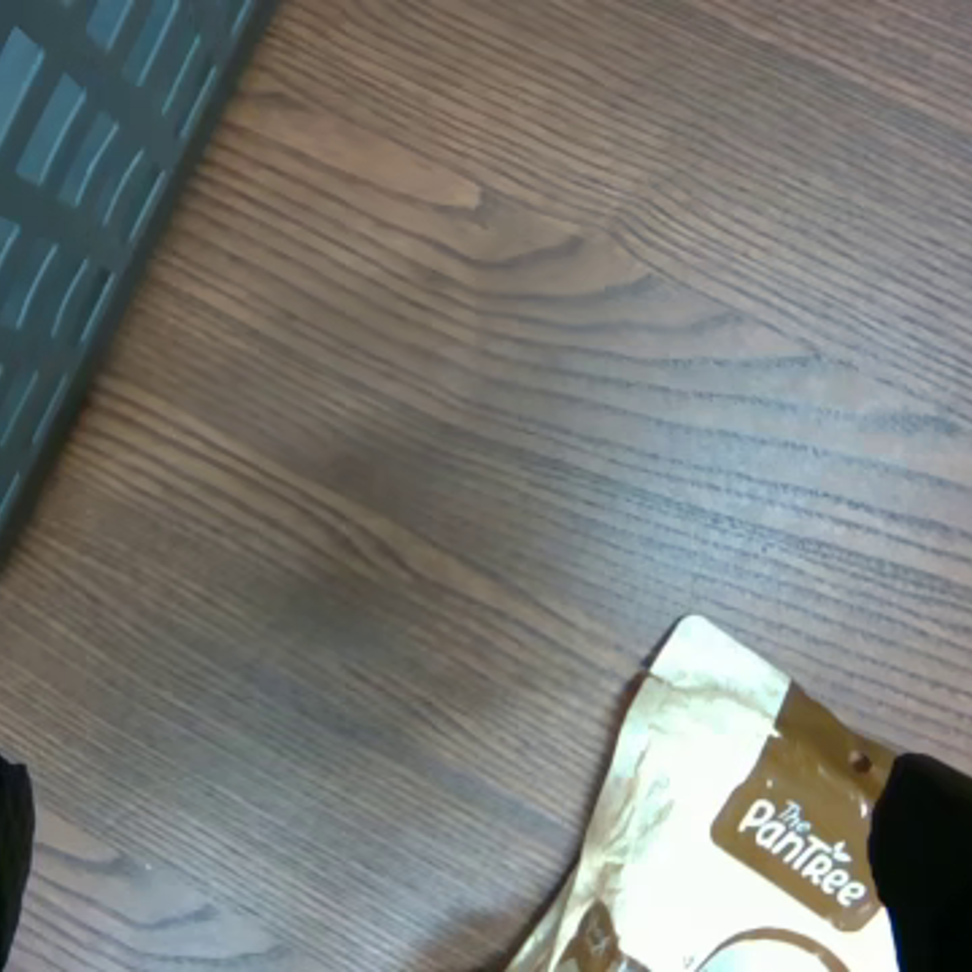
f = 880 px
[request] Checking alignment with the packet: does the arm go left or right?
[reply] right
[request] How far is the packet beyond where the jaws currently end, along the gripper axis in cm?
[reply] 13.5
